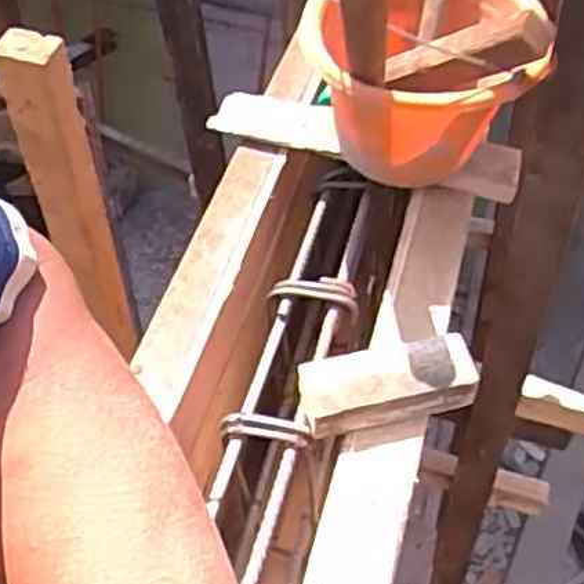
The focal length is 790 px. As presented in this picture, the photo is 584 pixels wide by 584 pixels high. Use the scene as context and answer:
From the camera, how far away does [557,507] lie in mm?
1988

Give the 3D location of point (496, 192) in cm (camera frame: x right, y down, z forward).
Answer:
(22.5, -10.9, 87.2)

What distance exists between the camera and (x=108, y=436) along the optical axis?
24.5 centimetres

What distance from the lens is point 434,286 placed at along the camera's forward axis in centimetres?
80.9

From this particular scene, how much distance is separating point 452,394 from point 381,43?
30.6 centimetres

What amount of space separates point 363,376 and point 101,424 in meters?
0.46

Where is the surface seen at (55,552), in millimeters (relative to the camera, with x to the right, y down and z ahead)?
(-67, 74, 226)

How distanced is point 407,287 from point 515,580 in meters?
1.38

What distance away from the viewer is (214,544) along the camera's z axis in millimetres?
243

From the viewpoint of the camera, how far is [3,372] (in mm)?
249

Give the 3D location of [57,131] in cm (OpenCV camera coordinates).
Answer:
(-28.3, -19.3, 94.0)

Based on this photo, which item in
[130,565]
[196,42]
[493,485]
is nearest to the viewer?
[130,565]

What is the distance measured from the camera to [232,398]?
0.85 m

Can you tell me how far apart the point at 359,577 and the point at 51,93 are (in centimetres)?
62.1

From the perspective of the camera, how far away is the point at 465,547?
1431mm

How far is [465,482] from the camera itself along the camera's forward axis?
4.140ft

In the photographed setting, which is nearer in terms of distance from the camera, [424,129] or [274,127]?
[424,129]

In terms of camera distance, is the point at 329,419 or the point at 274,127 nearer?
the point at 329,419

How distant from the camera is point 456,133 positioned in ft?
2.49

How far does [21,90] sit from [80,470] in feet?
2.45

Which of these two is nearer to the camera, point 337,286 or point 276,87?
point 337,286

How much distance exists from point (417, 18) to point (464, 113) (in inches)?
8.67

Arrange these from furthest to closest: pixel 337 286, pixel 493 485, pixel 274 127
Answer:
pixel 493 485
pixel 274 127
pixel 337 286
